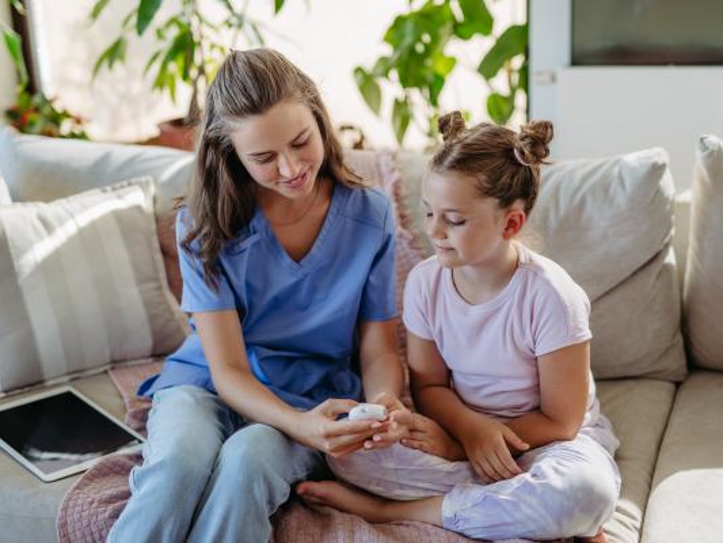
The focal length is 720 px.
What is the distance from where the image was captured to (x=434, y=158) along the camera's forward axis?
1.14 m

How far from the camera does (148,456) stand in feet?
3.69

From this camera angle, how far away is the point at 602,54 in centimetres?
208

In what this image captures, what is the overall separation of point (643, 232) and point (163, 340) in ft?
3.51

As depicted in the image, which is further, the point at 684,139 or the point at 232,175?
the point at 684,139

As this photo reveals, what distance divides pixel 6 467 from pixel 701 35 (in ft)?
6.42

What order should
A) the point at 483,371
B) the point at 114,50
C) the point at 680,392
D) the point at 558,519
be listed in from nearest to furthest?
the point at 558,519 → the point at 483,371 → the point at 680,392 → the point at 114,50

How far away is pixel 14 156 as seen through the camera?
1.87 meters

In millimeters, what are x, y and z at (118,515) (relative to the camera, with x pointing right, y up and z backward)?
(-383, -384, -1127)

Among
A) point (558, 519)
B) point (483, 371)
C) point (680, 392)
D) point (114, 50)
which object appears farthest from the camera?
point (114, 50)

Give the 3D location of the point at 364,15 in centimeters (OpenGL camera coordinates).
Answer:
(1, 98, -276)

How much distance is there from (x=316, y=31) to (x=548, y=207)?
65.0 inches

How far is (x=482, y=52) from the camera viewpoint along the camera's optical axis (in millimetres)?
2637

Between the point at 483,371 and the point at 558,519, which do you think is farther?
the point at 483,371

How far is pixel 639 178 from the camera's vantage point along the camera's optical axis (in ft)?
4.79

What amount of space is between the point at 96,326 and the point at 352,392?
598 mm

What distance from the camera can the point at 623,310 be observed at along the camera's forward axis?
1.50m

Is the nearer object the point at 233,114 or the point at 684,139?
the point at 233,114

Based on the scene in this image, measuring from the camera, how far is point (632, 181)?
1.47 meters

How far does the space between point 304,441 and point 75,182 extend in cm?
105

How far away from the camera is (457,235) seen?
1.11m

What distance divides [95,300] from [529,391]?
94 cm

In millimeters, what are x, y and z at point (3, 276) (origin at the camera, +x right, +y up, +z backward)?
(-740, -10, -1473)
